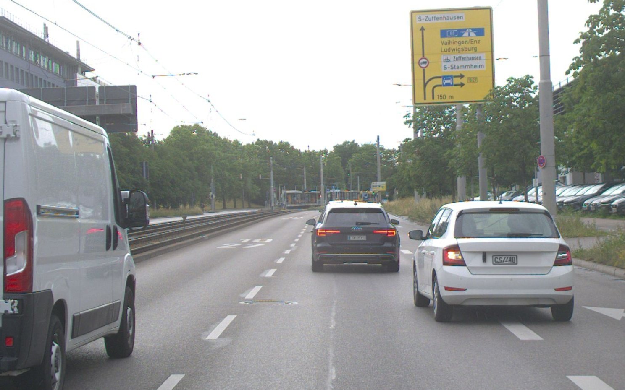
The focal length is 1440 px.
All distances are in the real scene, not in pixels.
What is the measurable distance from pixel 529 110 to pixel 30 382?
4364cm

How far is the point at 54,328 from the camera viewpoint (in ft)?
31.8

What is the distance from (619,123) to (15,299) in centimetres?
2218

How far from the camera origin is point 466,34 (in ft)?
185

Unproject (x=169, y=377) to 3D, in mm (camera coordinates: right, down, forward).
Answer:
(-1191, 1513, 11997)

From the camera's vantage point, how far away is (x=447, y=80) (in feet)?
186

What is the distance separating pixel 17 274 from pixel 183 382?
3.38m

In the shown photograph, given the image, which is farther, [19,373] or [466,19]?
[466,19]

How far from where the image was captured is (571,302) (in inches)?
635

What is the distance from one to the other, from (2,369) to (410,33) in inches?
1935

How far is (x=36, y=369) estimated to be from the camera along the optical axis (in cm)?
849

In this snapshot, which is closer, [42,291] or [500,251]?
[42,291]

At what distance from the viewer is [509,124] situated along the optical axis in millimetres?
51410

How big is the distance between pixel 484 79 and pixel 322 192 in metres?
29.8

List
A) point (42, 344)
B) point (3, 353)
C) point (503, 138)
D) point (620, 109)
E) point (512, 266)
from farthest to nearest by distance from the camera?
point (503, 138), point (620, 109), point (512, 266), point (42, 344), point (3, 353)

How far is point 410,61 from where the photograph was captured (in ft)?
186

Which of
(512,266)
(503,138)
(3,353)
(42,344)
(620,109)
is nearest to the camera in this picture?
(3,353)

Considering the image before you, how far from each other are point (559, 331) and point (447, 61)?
41.2m

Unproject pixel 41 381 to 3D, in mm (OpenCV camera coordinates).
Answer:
(-1731, 1191, 9213)

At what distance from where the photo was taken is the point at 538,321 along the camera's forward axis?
1712 cm

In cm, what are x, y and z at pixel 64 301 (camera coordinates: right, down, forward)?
(-169, 72, 985)

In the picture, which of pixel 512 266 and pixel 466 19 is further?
pixel 466 19

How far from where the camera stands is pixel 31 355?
8.81 metres
